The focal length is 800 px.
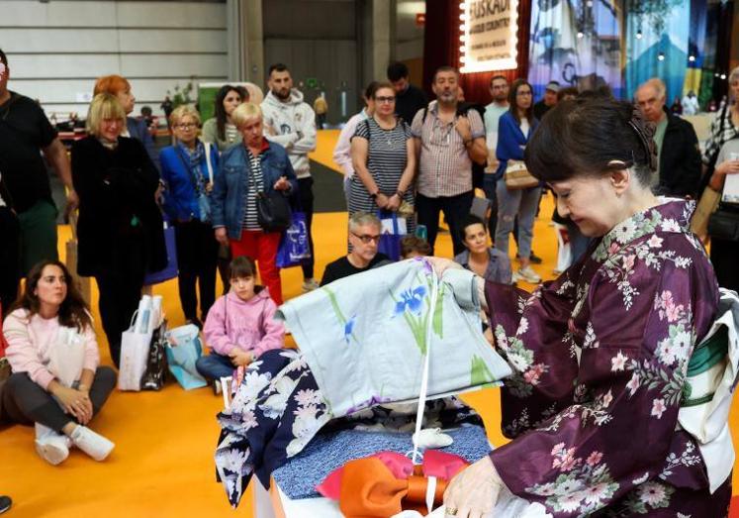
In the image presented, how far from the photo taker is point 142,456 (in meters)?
3.23

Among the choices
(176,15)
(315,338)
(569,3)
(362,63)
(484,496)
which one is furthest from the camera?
(362,63)

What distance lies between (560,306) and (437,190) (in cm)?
344

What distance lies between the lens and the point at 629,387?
115cm

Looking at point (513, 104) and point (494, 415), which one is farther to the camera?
point (513, 104)

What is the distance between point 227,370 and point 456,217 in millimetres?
1879

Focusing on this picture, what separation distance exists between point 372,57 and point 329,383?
19.0 meters

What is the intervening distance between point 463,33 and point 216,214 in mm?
10013

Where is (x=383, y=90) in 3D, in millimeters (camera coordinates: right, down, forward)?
(79, -963, 4582)

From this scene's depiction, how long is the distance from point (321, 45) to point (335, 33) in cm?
52

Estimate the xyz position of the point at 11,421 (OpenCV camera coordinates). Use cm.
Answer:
(-160, 72, 356)

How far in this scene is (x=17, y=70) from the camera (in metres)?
17.2

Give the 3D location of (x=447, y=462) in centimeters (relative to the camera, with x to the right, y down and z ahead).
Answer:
(14, 37, 146)

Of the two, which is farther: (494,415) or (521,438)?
(494,415)

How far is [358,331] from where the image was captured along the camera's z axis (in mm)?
1517

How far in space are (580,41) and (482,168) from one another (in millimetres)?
6234

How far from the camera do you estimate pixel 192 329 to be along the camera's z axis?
4.09 metres

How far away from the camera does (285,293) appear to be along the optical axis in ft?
18.0

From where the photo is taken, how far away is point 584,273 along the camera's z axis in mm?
1412

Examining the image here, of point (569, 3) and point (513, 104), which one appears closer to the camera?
point (513, 104)

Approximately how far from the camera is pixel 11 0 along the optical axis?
655 inches

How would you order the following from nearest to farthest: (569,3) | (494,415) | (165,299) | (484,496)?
(484,496), (494,415), (165,299), (569,3)

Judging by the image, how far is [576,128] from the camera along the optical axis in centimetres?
124
